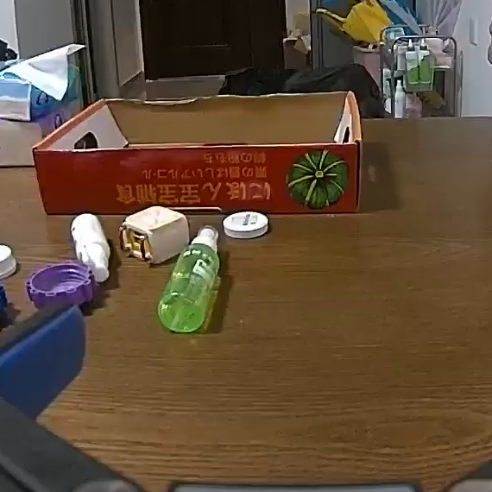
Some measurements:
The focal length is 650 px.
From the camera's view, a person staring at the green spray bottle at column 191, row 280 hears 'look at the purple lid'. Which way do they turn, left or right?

left

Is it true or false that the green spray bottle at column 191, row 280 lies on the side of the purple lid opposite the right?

false

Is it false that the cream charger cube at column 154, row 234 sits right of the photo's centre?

yes

